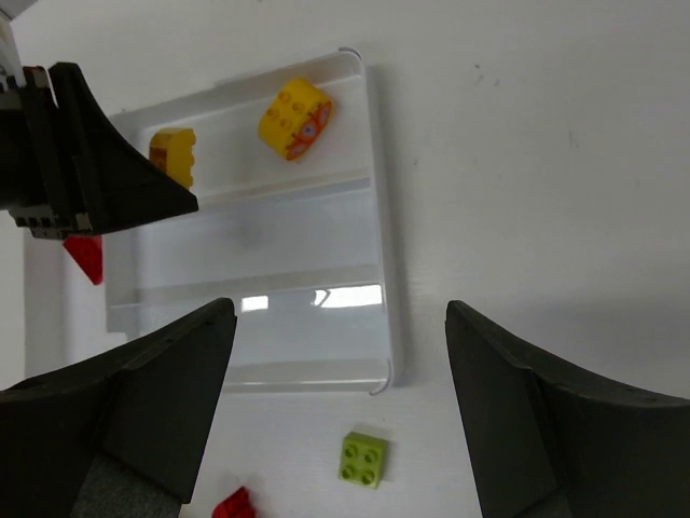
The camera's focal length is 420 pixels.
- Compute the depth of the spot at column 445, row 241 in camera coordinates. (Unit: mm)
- 334 mm
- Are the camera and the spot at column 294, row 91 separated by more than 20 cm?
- yep
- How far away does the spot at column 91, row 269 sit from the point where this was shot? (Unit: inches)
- 16.3 in
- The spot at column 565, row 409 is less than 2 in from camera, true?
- nope
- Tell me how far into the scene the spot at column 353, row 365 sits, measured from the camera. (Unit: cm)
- 34.6 cm
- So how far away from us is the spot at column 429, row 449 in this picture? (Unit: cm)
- 32.6 cm
